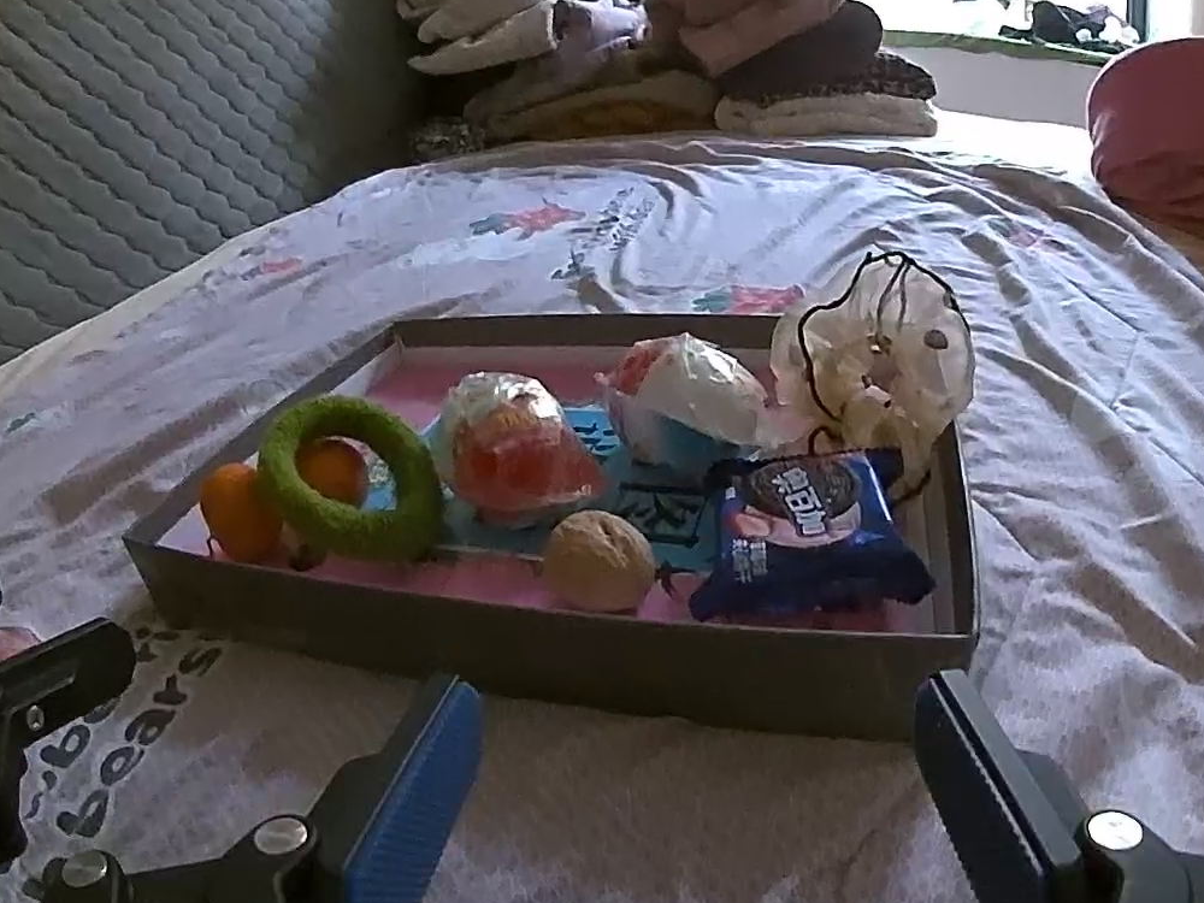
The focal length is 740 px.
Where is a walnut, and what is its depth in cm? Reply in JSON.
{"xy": [600, 560], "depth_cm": 21.2}
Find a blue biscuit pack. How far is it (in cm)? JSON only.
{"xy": [808, 533], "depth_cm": 20.9}
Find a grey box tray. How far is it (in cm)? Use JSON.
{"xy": [519, 654], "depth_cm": 19.3}
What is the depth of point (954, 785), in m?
0.092
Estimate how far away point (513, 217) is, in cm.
66.5
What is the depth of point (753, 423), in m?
0.266
